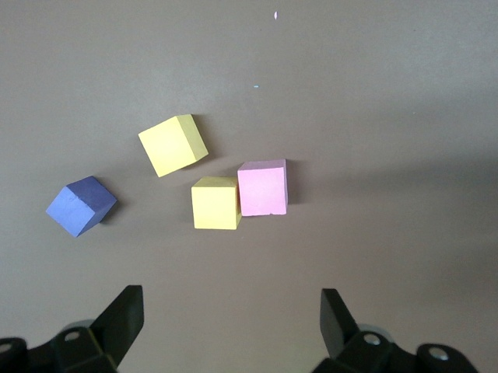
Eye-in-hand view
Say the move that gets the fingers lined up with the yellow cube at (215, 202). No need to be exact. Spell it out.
Left four centimetres; up two centimetres.

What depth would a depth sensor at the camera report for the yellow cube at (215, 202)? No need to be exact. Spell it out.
Forty centimetres.

